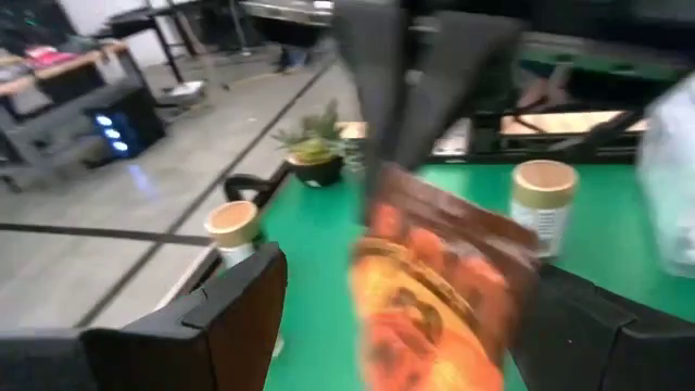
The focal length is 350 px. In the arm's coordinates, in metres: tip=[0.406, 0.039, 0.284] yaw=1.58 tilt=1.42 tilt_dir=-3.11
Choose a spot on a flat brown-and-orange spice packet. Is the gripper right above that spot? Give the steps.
Flat brown-and-orange spice packet: at (441, 293)
Spot straight below the gripper: (388, 296)
Error right in the picture ≈ 0.016 m
Error up in the picture ≈ -0.009 m
Picture right, in the arm's axes = (cos(yaw), sin(yaw)) = (cos(1.58), sin(1.58)) = (-0.009, 1.000)
Picture up, in the arm's axes = (-sin(yaw), cos(yaw)) = (-1.000, -0.009)
Move = error right · picture right + error up · picture up = 0.016 · (-0.009, 1.000) + (-0.009) · (-1.000, -0.009) = (0.009, 0.016) m
Goal = tip + move = (0.406, 0.039) + (0.009, 0.016) = (0.415, 0.055) m
Distance to move = √(0.009² + 0.016²) = 0.018 m
Lined up (within 0.02 m)? 0.018 < 0.02, so yes
